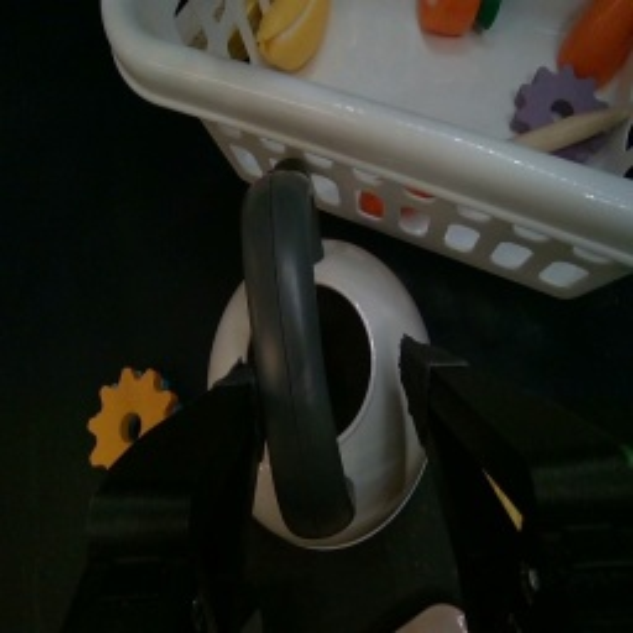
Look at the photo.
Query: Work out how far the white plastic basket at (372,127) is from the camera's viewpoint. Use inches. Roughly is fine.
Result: 5 inches
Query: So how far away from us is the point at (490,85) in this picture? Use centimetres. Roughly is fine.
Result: 25 centimetres
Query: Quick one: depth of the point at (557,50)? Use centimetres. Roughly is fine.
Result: 25 centimetres
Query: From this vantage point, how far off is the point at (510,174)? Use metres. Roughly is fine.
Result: 0.12 metres
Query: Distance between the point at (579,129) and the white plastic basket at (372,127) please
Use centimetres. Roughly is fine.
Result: 16 centimetres
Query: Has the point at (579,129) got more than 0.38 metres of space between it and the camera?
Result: No
